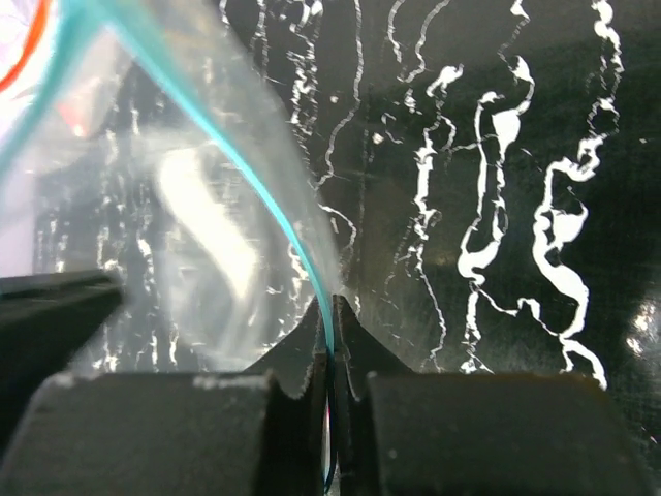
Which lies at the greater depth: point (317, 125) or point (439, 236)?
Answer: Point (317, 125)
Which lies at the greater depth: point (633, 361) or point (522, 62)?
Answer: Point (522, 62)
More than 50 cm between the camera and point (578, 199)? Reply YES or NO.
Answer: NO
How far away does point (521, 228) sit from the point where this was shot? A rough figure will do.
Answer: 21 cm
Estimate how far from the lens point (533, 58) is. A rough figure will do.
Answer: 21 cm
Can you estimate how far point (521, 228) is from point (633, 361)? A rough figure will do.
Answer: 8 cm
I need the actual distance from point (439, 236) to point (533, 58), not the on-screen one. A rough figure will do.
Answer: 11 cm
